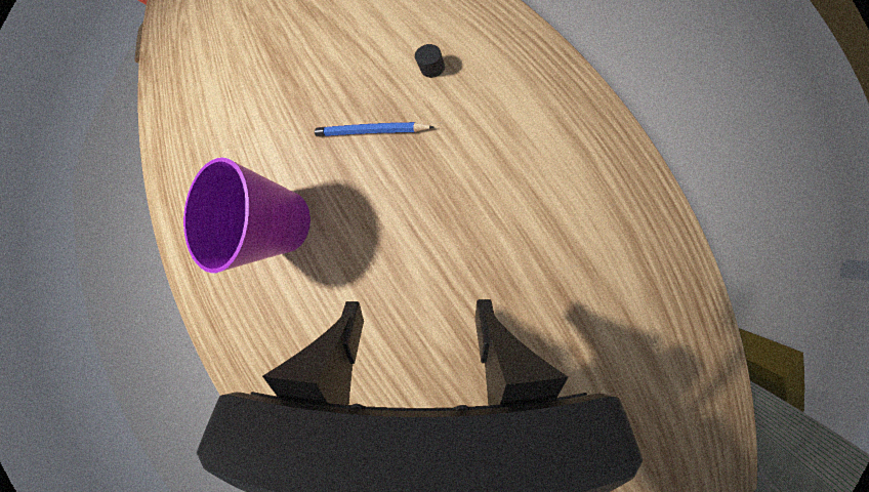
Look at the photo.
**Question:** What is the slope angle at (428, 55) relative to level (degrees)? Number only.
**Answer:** 0

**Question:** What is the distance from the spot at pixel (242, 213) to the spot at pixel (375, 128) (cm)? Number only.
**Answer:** 14

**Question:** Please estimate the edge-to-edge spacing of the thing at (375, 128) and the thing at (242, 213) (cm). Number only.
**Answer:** 6

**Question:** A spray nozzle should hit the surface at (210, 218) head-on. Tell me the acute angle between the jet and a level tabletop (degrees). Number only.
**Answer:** 8

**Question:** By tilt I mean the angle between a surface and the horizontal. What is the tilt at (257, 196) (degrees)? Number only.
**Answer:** 82

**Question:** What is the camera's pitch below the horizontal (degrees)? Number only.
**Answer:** 79

